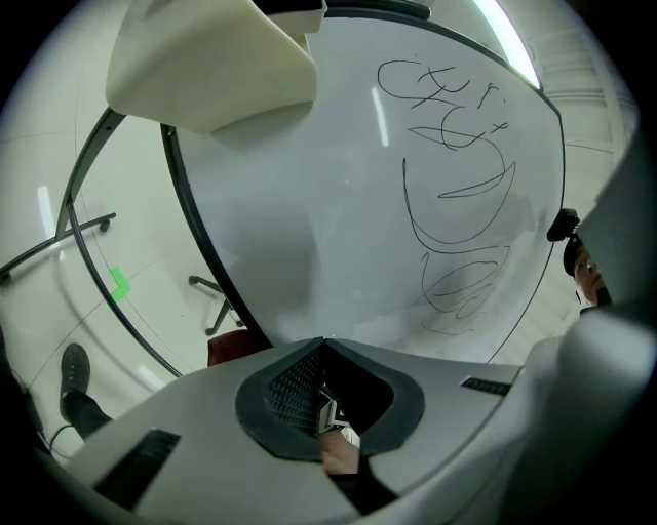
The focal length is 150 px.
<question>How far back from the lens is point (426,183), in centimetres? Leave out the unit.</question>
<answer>13.4</answer>
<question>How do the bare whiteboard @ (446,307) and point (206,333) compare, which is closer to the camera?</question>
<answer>Not in frame</answer>
